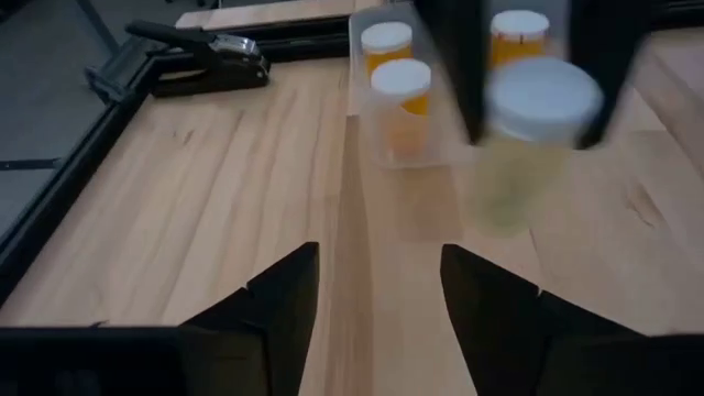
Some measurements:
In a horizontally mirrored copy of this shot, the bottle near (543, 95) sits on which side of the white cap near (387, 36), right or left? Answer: Left.
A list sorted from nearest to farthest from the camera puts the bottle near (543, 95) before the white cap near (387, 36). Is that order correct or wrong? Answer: Correct.
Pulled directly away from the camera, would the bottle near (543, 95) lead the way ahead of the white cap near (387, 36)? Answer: No.
